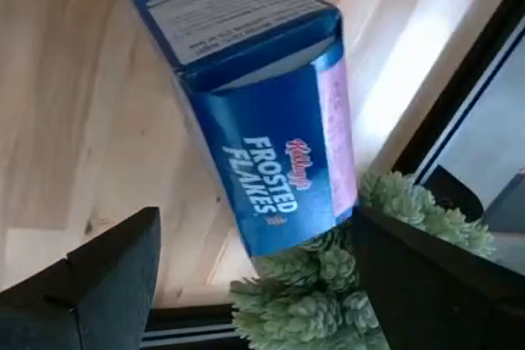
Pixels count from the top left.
Quick sanity check: is the box near x=246, y=33 closer than 3 in to the end effector tips? True or false?
Answer:
true
